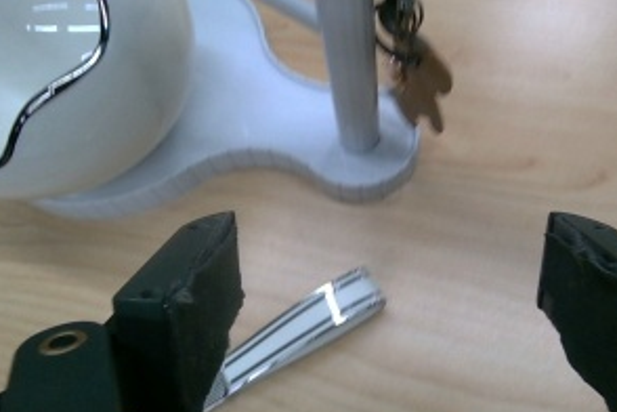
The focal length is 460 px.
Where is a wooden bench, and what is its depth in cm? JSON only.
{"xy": [590, 122], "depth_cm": 22.9}
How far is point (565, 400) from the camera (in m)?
0.178
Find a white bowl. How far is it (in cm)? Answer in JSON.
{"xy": [26, 59], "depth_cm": 22.8}
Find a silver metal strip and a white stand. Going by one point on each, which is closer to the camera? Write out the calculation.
Silver metal strip: pixel (315, 320), depth ≈ 18.0 cm
White stand: pixel (257, 122), depth ≈ 22.9 cm
Comparison: 18.0 < 22.9
Answer: silver metal strip
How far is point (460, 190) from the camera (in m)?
0.220
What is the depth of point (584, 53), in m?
0.247
